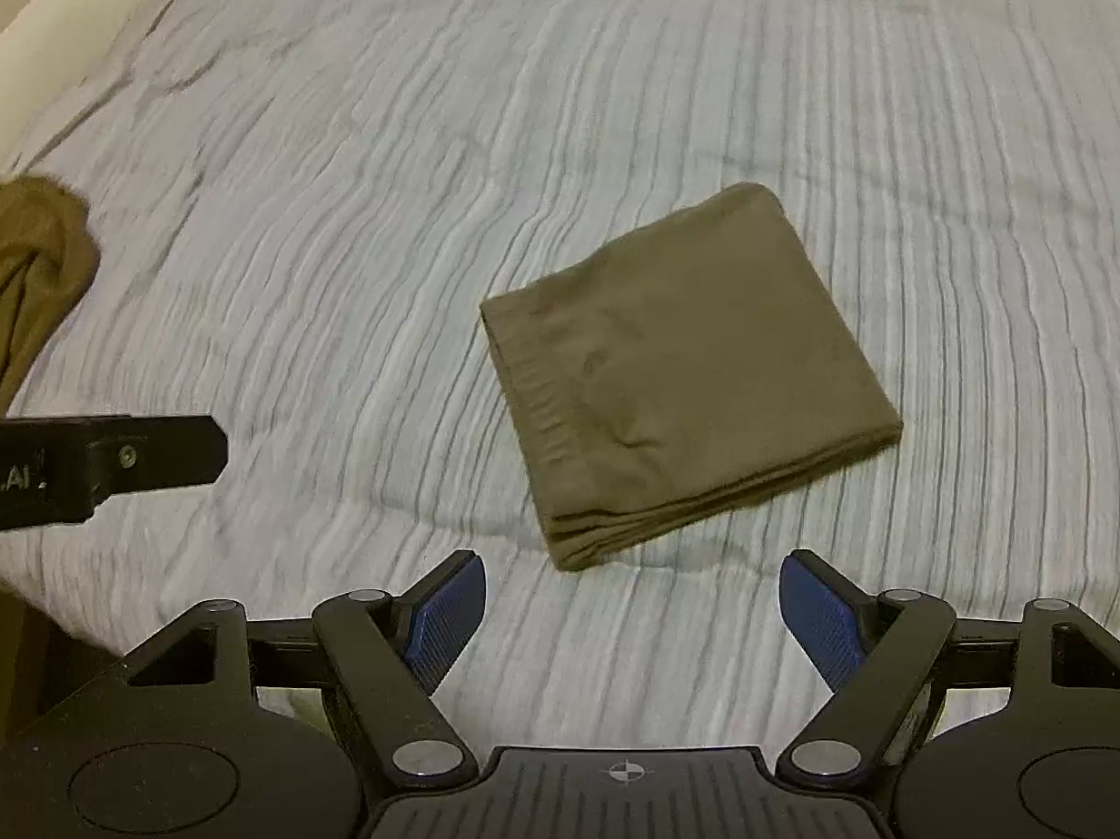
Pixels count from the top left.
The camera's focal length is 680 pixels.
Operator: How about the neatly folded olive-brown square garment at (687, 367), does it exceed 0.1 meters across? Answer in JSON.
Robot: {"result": true}
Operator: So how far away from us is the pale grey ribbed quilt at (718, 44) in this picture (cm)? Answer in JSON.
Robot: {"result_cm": 55.4}
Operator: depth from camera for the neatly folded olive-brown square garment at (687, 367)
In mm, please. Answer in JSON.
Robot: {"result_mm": 395}
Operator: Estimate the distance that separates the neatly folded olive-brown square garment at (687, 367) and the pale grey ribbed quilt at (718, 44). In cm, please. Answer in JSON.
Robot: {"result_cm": 34.5}
